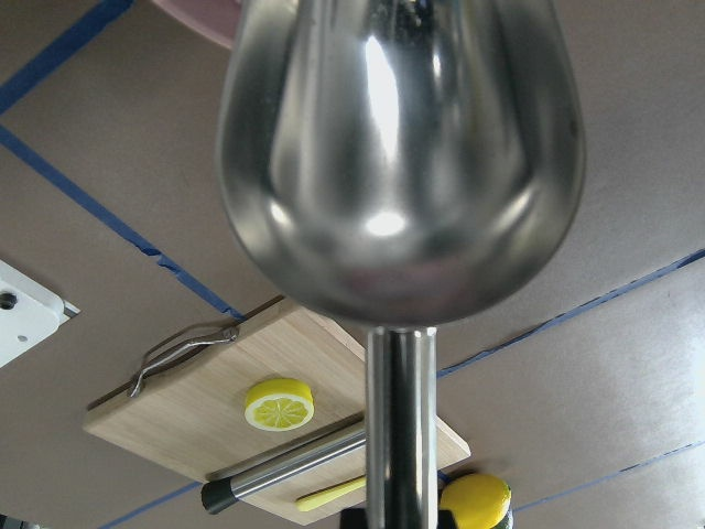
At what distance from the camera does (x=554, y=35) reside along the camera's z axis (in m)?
0.107

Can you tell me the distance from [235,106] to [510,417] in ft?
1.786

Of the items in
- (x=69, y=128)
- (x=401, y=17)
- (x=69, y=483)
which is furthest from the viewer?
(x=69, y=483)

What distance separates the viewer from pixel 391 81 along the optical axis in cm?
8.7

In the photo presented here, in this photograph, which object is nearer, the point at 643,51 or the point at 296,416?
the point at 643,51

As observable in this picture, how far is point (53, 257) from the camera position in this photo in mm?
340

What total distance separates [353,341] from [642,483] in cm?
60.4

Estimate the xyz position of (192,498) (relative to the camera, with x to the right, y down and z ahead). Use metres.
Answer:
(-0.189, 0.276, 0.595)

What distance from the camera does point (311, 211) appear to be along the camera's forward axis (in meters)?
0.095

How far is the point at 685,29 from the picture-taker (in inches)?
11.56

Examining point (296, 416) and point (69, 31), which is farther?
point (296, 416)

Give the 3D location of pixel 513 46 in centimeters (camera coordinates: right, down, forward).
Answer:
(3.0, -4.0, 9.5)

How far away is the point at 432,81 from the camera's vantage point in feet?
0.289

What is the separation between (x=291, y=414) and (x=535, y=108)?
39.5cm

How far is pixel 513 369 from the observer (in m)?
0.507

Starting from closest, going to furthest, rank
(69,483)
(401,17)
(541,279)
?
(401,17), (541,279), (69,483)

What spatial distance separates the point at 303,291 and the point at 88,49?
225 mm

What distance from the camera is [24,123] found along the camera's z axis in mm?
278

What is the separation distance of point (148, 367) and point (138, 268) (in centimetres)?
9.9

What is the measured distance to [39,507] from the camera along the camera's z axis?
56.0 cm

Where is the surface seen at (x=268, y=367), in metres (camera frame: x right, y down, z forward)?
(-0.071, 0.087, 0.423)

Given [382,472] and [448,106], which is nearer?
[448,106]

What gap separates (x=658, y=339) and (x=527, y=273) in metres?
0.483
